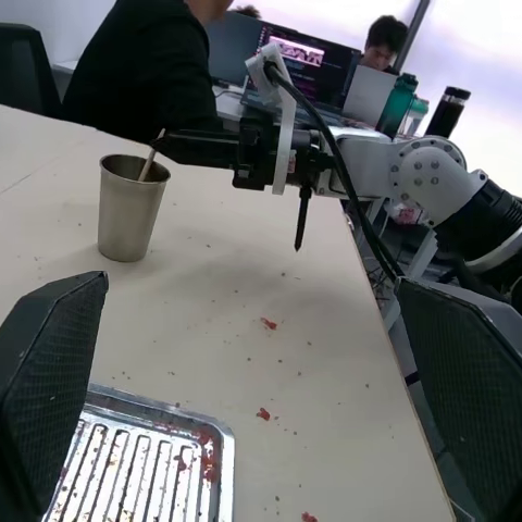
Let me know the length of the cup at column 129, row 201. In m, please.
About 0.100 m
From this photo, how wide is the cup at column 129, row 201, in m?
About 0.052 m
